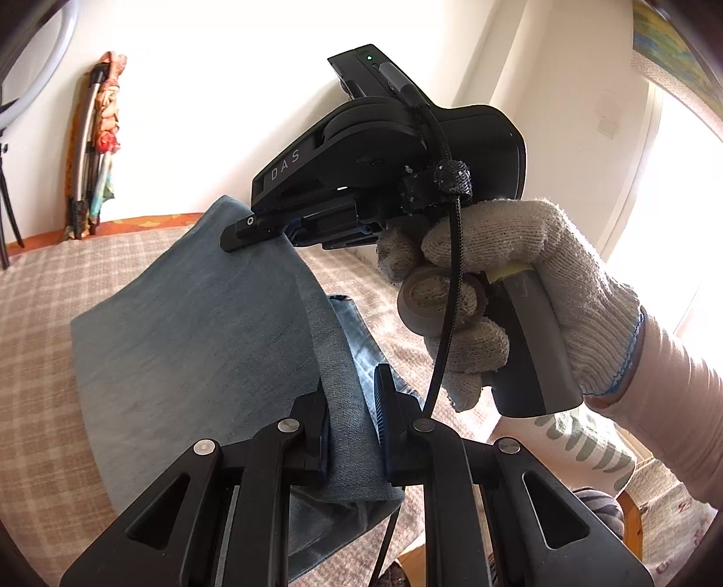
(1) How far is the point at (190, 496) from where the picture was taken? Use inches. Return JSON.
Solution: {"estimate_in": 1.8}
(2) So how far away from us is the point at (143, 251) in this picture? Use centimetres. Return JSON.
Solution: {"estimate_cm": 33.7}
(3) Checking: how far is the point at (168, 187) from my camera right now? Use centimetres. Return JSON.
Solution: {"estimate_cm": 44.8}
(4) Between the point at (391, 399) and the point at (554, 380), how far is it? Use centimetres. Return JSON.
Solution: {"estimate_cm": 6.9}
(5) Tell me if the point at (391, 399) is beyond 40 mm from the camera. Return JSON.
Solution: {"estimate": true}
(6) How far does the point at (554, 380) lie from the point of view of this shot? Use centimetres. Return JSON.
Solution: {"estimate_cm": 8.9}
